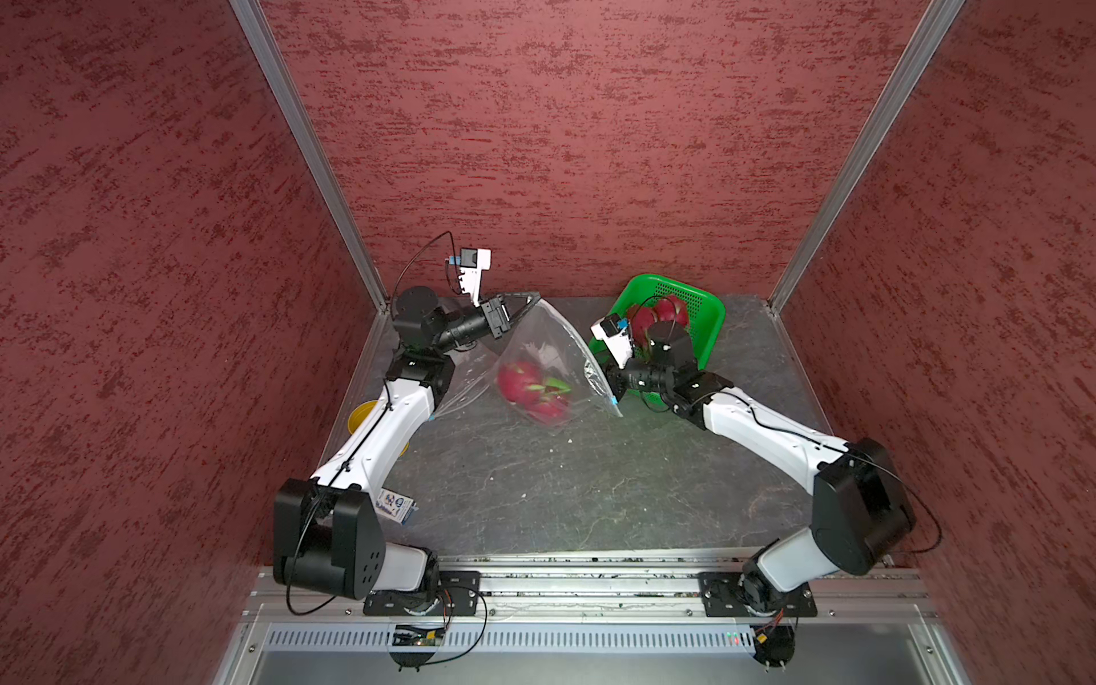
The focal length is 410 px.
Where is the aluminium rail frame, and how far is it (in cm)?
(645, 600), 75.4 cm
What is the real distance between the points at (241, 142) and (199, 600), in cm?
75.6
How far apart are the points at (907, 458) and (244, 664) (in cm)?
125.6
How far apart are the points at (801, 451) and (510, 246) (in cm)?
84.8
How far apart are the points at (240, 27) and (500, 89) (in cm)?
45.1
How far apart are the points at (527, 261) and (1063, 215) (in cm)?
97.5
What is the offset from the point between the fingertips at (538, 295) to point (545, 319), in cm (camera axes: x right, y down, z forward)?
1.2, 3.8, 2.3
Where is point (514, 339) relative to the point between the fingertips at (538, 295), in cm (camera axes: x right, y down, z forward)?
-4.9, 7.4, 7.3
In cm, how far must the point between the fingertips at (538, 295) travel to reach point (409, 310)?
21.4
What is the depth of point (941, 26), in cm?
72.4
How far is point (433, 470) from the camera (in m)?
0.908
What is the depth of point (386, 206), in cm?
102.9
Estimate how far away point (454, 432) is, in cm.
96.2
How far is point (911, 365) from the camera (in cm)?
79.6
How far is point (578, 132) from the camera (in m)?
0.876
